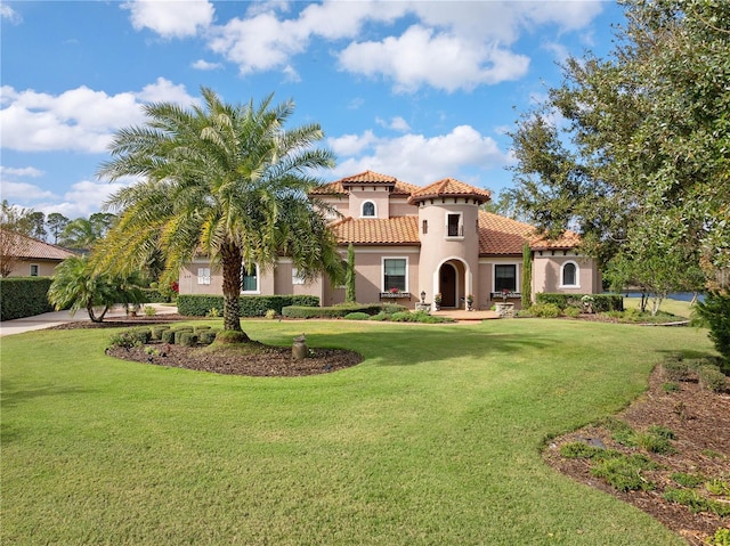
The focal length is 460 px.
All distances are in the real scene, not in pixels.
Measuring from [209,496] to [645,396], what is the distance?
8403 mm

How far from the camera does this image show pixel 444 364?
11227mm

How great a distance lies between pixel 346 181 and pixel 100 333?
1758 cm

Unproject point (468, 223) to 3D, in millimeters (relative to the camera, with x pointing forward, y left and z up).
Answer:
(25875, -5753, 2733)

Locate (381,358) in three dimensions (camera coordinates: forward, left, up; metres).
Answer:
(11.95, -0.43, -2.20)

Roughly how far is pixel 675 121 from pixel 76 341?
661 inches

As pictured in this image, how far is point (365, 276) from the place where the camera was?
26.9 metres

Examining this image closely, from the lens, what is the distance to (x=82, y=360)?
1190 centimetres

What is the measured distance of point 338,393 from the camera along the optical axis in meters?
8.59

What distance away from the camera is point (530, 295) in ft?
85.7

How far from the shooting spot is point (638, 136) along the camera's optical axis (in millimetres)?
6961

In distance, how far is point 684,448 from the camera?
265 inches

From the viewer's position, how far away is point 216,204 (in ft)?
39.2

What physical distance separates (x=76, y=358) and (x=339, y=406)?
8.40 metres

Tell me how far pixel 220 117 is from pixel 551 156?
32.0 ft

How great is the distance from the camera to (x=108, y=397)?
8305 mm

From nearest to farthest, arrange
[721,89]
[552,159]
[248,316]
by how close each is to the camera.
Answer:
[721,89] → [552,159] → [248,316]

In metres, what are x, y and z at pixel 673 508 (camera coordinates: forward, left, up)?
(4.85, -3.22, -2.47)

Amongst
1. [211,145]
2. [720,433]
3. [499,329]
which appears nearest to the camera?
[720,433]

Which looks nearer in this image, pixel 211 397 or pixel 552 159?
pixel 211 397

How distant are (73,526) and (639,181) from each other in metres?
8.52

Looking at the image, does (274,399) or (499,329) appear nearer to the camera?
(274,399)
